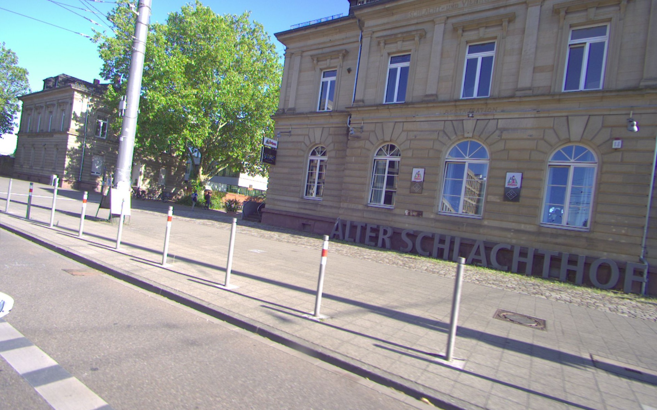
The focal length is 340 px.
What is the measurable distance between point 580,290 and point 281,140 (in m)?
14.6

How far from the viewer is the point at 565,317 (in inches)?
244

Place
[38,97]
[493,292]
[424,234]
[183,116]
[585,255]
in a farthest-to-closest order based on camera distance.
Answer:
[38,97] > [183,116] > [424,234] > [585,255] > [493,292]

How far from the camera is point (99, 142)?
117 ft

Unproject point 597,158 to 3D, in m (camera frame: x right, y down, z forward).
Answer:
(8.59, -1.72, 10.82)

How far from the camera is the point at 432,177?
1338 centimetres

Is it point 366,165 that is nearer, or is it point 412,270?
point 412,270

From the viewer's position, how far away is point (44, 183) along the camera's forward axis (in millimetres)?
35772

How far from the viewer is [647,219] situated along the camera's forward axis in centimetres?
1005

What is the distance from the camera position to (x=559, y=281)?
1066cm

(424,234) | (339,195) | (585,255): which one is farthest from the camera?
(339,195)

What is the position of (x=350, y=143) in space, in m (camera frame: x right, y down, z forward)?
(0.93, -3.13, 15.55)

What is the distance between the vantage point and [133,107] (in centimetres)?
1170

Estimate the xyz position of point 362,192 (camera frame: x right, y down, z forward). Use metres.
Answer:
(1.47, -0.91, 15.06)

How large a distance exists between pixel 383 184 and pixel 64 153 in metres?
34.6

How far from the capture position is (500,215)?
1198cm

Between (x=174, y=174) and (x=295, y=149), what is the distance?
30707 millimetres

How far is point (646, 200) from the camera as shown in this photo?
32.5ft

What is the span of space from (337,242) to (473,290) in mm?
7304

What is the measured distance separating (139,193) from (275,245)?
28.6 meters

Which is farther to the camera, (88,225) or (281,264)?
(88,225)

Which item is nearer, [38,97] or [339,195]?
[339,195]

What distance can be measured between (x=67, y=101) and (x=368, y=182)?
3599 centimetres
